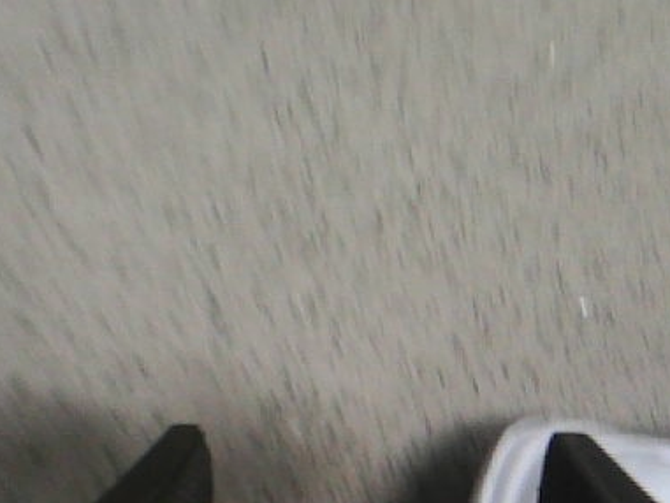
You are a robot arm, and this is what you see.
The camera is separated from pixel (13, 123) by 0.16 m.
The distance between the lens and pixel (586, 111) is 0.28 m.
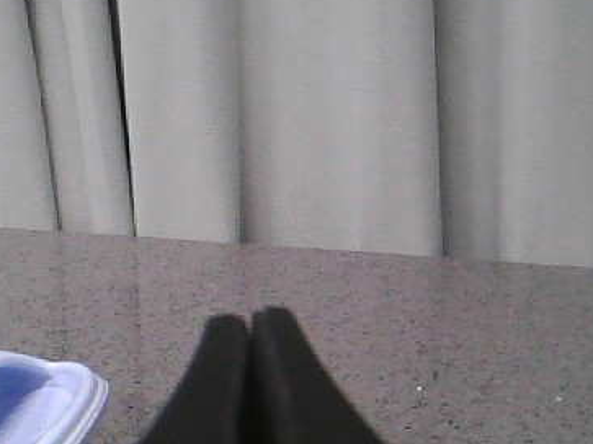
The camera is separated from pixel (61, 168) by 0.71 m.
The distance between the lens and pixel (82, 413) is 0.28 m.
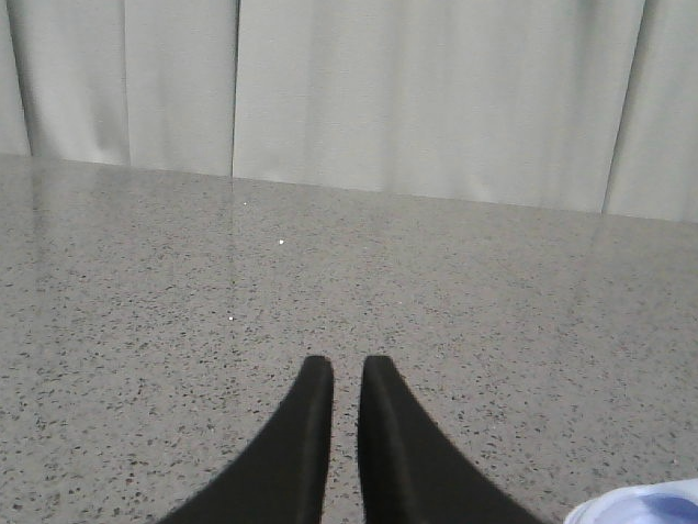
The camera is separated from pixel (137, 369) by 0.28 m.
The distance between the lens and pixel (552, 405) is 0.28 m.
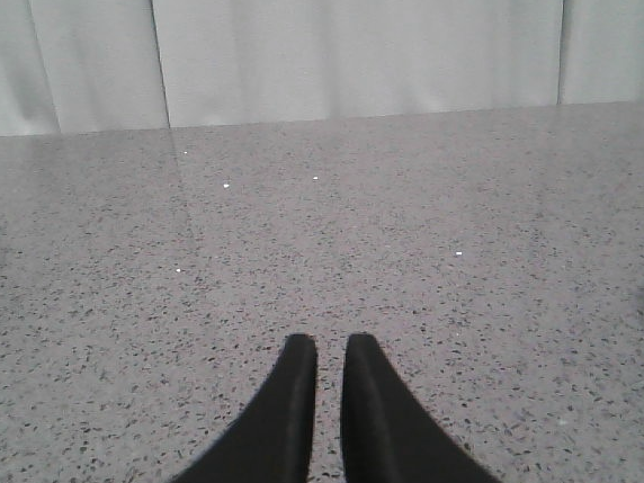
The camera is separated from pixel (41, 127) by 0.62 m.
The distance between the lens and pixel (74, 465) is 0.20 m.
